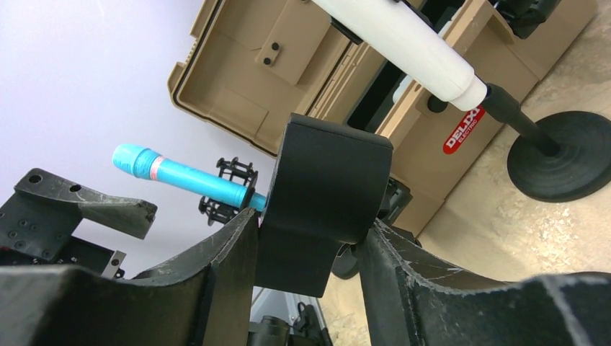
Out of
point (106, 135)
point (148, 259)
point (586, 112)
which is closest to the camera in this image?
point (586, 112)

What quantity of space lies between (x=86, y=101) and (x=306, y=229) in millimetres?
641

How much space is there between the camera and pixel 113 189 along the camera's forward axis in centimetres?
66.1

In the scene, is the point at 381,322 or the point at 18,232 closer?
the point at 381,322

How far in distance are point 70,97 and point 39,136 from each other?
101mm

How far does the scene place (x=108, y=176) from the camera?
0.646 m

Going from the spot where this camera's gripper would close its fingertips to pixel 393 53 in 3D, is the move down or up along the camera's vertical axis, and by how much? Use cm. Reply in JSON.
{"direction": "up", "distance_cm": 11.0}

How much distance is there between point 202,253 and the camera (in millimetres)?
91

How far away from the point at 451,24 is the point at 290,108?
337 millimetres

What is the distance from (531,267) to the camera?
336 mm

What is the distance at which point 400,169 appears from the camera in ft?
1.325

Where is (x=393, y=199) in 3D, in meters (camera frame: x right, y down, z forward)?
(0.089, 0.024, 0.339)

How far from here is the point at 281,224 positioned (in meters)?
0.121

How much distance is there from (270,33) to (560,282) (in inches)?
22.67

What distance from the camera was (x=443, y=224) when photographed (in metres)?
0.456

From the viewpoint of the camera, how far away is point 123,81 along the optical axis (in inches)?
22.77

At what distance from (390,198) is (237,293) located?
27.9cm

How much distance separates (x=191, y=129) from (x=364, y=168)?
605mm

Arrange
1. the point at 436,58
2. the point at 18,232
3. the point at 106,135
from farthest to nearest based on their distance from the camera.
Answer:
the point at 106,135 > the point at 18,232 > the point at 436,58

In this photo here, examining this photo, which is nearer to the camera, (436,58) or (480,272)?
(436,58)

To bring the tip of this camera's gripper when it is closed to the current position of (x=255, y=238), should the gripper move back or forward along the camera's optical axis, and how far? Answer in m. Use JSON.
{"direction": "back", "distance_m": 0.022}

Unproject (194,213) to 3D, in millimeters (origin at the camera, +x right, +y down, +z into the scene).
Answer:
(-270, 84, 720)

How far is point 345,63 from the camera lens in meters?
0.548

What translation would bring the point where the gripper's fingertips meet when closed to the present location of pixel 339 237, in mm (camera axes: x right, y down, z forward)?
(13, -3, -25)

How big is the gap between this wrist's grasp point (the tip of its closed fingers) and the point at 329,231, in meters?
0.030

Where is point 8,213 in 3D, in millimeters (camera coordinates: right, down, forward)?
(-232, 27, 237)

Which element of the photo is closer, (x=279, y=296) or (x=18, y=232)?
(x=18, y=232)
